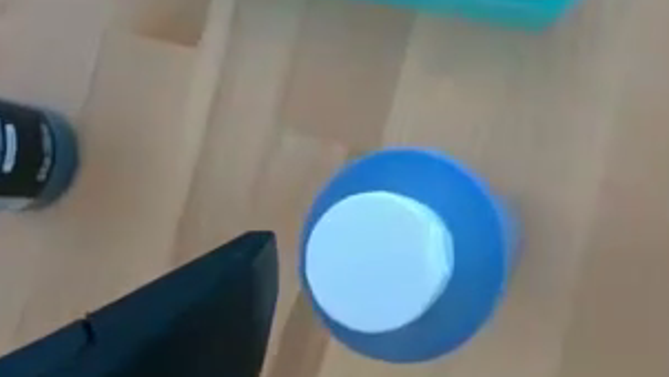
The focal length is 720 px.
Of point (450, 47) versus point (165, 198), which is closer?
point (450, 47)

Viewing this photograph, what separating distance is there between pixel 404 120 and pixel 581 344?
11.7 centimetres

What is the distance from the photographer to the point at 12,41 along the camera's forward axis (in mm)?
360

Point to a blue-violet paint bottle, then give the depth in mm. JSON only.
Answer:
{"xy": [402, 260], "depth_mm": 140}

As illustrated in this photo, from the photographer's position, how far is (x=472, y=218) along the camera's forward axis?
0.15 m

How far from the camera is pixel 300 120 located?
31.9 centimetres

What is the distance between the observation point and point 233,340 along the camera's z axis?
9.3 cm

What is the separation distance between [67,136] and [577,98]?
227 millimetres

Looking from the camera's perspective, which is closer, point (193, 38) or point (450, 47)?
point (450, 47)

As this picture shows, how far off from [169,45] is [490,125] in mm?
152

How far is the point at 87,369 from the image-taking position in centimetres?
6.9

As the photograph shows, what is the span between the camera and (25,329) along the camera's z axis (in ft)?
1.15

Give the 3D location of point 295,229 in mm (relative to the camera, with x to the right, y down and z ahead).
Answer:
(-16, 17, 317)

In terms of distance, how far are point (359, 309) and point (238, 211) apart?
0.19 meters

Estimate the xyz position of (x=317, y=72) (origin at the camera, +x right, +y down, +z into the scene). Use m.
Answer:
(-0.006, -0.052, 0.318)

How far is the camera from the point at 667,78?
277mm

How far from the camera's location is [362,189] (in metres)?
0.15

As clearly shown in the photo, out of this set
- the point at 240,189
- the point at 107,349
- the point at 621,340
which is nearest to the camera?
the point at 107,349
